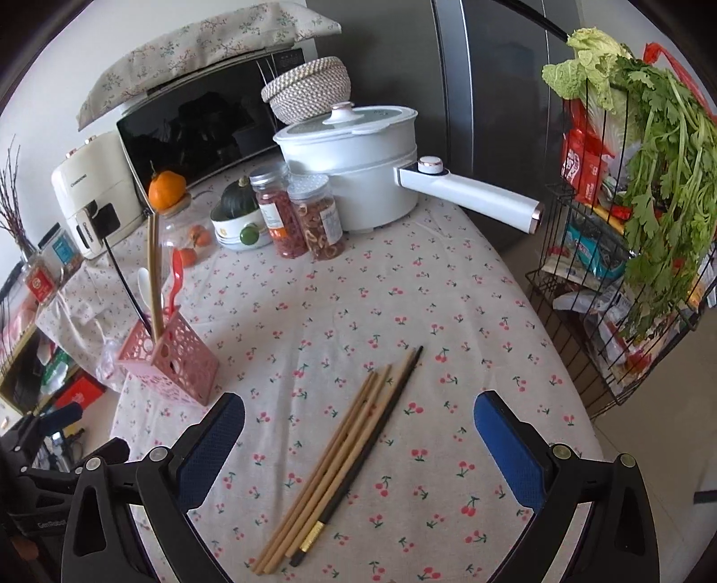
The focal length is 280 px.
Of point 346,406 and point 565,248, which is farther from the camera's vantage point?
point 565,248

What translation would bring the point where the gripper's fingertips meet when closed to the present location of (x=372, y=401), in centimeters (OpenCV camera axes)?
(1.0, 4.4, 12.2)

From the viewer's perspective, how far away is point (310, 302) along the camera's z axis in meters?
0.35

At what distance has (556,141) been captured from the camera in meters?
0.61

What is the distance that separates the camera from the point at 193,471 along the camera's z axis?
6.3cm

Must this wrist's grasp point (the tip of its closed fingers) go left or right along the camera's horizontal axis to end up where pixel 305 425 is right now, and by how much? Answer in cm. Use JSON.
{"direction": "left", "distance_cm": 5.5}

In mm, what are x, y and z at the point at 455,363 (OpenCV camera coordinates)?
(96, 48, 266)

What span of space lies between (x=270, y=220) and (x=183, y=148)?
13.23 inches

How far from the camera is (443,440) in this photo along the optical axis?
217mm

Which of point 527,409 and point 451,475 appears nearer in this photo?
point 451,475

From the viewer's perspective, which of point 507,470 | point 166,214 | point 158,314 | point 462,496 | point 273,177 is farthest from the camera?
point 166,214

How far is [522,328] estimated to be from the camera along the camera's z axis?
27.3 centimetres

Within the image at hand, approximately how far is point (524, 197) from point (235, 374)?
15.89 inches

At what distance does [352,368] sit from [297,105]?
44.2cm

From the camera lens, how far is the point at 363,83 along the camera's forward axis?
562 mm

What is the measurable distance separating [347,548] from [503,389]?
0.662 ft

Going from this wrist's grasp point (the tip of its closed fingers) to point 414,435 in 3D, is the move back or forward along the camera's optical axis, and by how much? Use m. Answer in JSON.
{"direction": "forward", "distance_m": 0.097}

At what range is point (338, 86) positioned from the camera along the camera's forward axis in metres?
0.36

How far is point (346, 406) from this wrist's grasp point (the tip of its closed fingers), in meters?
0.14

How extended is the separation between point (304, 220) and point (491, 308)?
0.880 feet

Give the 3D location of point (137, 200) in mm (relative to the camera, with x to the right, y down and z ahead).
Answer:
(-574, -296, 489)

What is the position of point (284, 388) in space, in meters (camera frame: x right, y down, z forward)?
(-0.080, 0.076, 0.278)

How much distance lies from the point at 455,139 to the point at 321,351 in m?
0.51

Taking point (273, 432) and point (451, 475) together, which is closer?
point (451, 475)

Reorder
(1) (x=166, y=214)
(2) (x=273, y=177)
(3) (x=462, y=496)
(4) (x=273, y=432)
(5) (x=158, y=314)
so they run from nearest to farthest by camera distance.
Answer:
(3) (x=462, y=496) → (5) (x=158, y=314) → (4) (x=273, y=432) → (2) (x=273, y=177) → (1) (x=166, y=214)

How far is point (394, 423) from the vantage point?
0.779ft

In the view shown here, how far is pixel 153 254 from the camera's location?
0.569 feet
